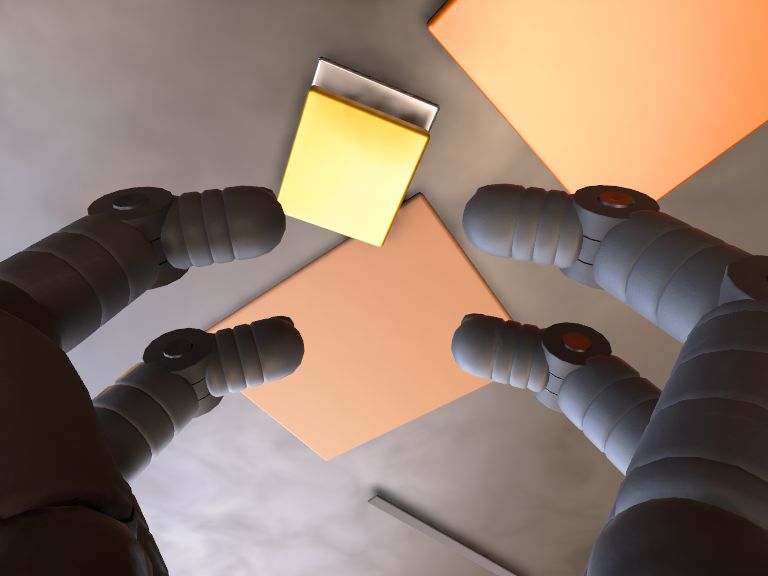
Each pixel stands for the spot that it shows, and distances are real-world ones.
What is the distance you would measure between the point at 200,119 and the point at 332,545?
32.3cm

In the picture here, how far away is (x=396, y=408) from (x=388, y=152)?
6.12 inches

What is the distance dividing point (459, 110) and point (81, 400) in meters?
0.175

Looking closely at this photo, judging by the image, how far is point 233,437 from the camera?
30.9 centimetres

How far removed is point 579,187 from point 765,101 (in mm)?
72

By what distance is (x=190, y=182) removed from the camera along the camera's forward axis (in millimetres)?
215

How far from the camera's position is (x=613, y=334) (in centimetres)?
26.6

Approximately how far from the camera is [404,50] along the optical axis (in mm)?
187

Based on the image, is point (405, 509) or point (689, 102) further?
point (405, 509)

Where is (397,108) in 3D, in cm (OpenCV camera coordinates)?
(0.5, -7.0, 19.5)

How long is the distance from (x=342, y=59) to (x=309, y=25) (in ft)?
0.053

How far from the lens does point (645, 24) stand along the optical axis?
0.174 meters

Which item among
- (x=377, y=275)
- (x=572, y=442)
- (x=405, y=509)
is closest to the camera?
(x=377, y=275)

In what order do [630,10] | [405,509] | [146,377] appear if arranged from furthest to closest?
[405,509], [630,10], [146,377]

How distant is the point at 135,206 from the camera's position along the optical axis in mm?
97

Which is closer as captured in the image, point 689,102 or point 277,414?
point 689,102

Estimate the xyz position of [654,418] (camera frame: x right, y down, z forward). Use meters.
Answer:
(0.033, 0.016, 0.060)

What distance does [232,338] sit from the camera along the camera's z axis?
122 mm

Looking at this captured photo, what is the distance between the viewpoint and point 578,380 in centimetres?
11.1

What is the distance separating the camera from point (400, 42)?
0.185 metres

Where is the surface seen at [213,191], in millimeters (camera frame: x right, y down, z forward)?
(-36, -20, 105)

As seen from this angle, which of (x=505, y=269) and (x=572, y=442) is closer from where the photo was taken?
(x=505, y=269)

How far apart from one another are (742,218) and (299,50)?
0.683ft
